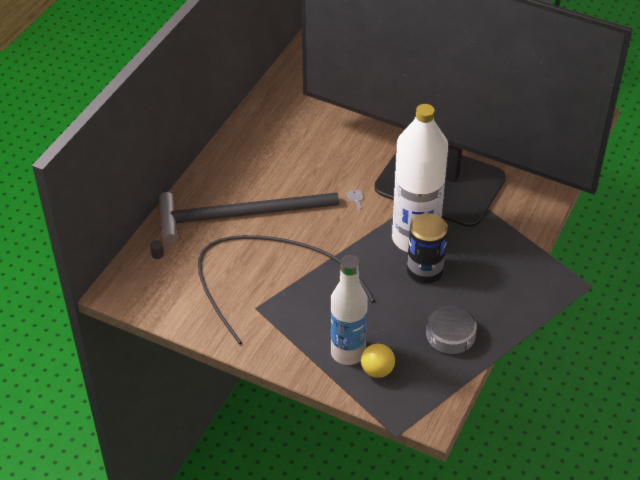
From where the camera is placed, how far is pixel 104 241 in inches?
88.16

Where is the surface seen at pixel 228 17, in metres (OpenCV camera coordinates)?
(-0.176, -0.427, 2.398)

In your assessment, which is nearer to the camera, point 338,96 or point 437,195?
point 437,195

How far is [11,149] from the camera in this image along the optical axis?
12.220ft

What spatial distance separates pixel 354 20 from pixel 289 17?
1.503 ft

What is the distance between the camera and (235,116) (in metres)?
2.56

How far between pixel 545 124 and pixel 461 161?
29.0cm

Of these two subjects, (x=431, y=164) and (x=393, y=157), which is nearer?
(x=431, y=164)

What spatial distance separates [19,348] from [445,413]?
1518 mm

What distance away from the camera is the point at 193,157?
2464 millimetres

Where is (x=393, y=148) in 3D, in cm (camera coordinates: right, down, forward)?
(14.6, -18.2, 249.0)

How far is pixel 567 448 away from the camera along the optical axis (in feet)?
9.86

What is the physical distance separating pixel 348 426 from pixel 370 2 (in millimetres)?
1224

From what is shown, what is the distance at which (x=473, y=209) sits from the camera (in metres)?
2.36

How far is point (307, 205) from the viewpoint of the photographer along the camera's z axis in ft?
7.74

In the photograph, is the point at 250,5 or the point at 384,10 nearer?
the point at 384,10

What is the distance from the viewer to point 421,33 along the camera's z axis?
2.18 meters

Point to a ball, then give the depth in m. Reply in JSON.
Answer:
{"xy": [378, 360], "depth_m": 2.067}
